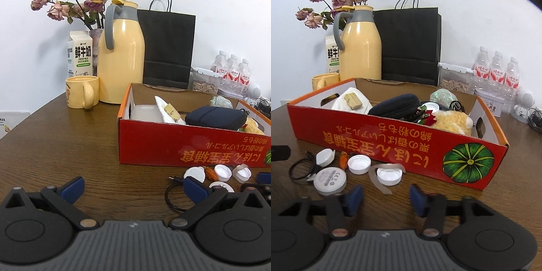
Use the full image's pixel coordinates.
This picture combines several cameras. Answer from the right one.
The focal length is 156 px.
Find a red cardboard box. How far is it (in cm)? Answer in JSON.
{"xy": [377, 137], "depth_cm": 18.1}
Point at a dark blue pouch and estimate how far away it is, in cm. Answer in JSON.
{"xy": [394, 105], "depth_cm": 18.7}
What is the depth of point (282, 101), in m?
1.065
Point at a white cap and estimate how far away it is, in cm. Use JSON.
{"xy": [389, 176], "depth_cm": 17.8}
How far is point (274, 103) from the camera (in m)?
1.139
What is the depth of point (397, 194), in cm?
16.7
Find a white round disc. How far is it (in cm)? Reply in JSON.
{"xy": [329, 180], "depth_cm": 16.0}
